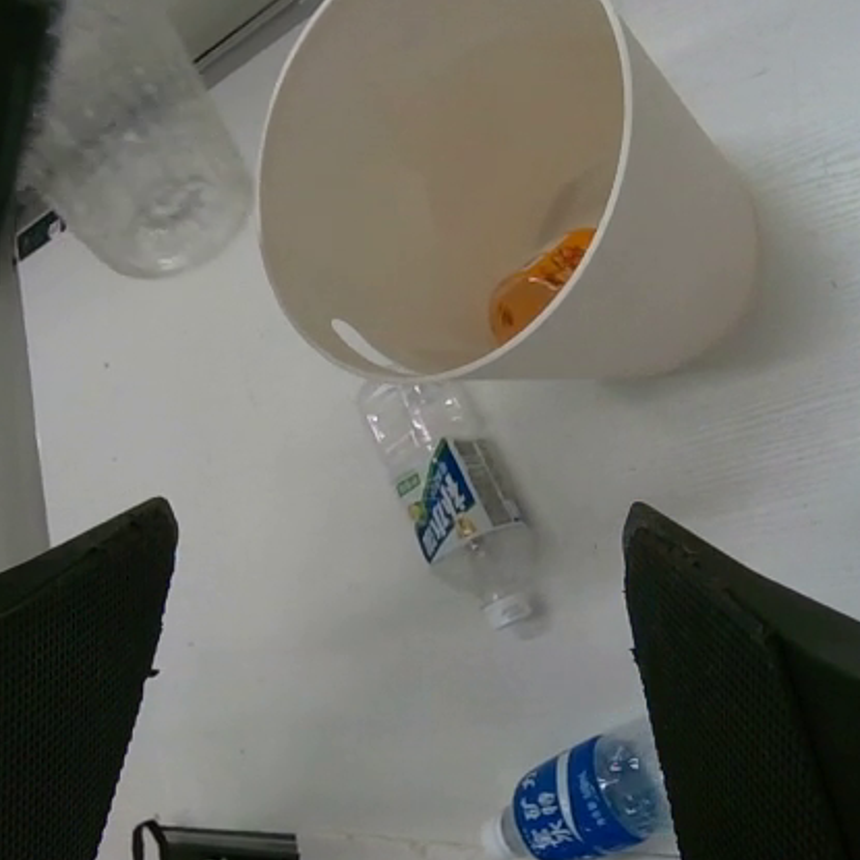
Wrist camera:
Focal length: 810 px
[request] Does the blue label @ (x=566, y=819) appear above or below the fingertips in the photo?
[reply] Below.
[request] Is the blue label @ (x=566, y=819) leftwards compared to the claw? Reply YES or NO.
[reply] NO
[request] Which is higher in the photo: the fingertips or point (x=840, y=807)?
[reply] The fingertips.
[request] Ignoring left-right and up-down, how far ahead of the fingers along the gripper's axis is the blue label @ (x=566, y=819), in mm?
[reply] Roughly 45 millimeters.
